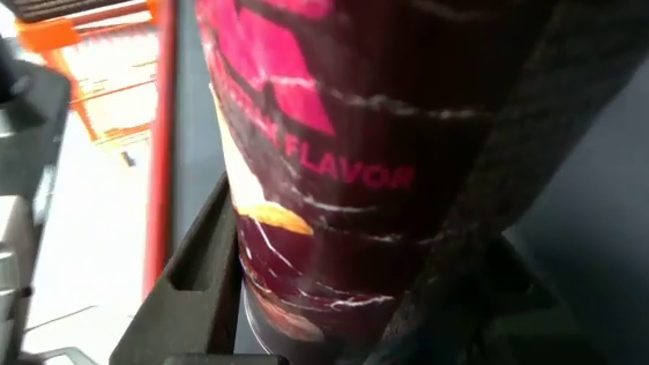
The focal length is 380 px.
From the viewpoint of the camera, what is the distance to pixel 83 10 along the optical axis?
0.575m

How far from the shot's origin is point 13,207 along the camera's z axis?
33.4 centimetres

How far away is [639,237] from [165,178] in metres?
0.214

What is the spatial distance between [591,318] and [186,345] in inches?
5.98

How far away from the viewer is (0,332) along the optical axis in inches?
11.61

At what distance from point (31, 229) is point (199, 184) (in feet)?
0.911

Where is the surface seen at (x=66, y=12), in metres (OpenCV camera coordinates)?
(-0.395, -0.261, 0.563)

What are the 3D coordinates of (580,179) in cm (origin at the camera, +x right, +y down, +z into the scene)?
(12.3, -0.1, 18.5)

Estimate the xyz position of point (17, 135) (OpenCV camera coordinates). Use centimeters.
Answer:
(-32.4, -5.0, 38.5)

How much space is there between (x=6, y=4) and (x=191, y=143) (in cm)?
54.7

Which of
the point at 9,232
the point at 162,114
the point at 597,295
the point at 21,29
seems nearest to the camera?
the point at 597,295

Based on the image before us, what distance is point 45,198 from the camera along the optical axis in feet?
1.201

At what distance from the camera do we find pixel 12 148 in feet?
1.229

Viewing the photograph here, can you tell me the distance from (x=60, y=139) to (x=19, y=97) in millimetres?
62

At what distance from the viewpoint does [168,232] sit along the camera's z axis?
161 millimetres

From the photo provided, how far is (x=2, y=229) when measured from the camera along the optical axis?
31.9 centimetres

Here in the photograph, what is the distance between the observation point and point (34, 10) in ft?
1.767

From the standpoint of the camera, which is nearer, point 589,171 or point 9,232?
point 589,171

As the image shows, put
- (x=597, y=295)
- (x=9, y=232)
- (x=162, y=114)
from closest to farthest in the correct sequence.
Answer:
(x=597, y=295) < (x=162, y=114) < (x=9, y=232)

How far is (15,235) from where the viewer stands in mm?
326

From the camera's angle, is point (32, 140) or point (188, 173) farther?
point (32, 140)

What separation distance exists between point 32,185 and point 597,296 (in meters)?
0.448

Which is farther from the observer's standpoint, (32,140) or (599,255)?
(32,140)
